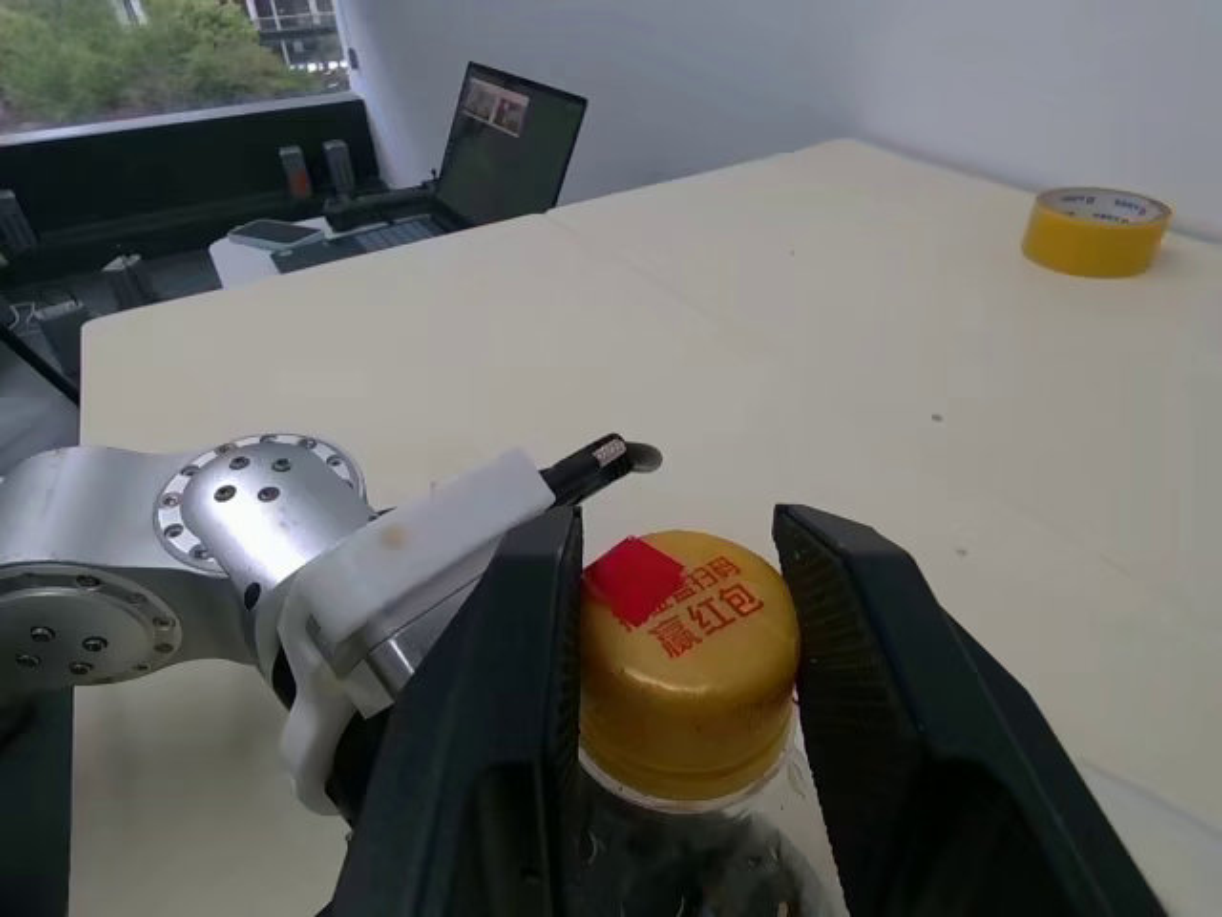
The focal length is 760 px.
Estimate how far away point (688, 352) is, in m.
0.466
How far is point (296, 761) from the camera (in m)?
0.157
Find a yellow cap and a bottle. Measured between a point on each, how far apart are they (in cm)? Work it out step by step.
Yellow cap: at (690, 688), depth ≈ 8.3 cm
Bottle: at (697, 803), depth ≈ 9.2 cm
Offset in the image plane ≈ 1.7 cm
Depth offset = 9.2 - 8.3 = 0.9 cm
Distance = √(offset in the image plane² + depth offset²) = √(1.7² + 0.9²) = 1.9 cm
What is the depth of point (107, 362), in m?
0.508
